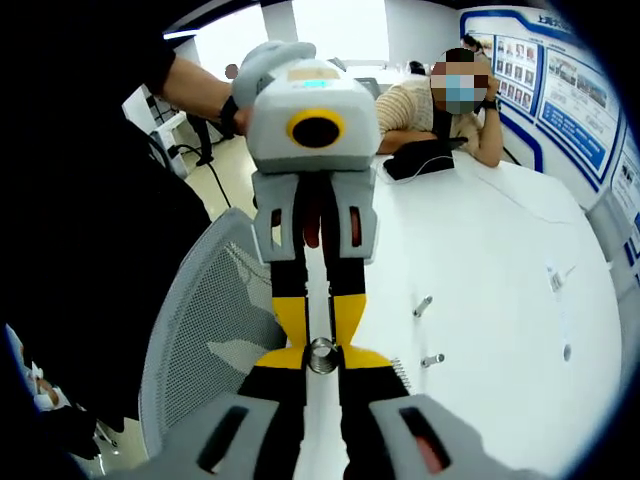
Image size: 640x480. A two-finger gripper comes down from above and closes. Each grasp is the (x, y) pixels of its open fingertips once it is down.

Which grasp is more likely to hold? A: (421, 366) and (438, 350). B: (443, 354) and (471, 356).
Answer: A

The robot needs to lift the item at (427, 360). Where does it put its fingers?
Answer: [[430, 374], [432, 348]]

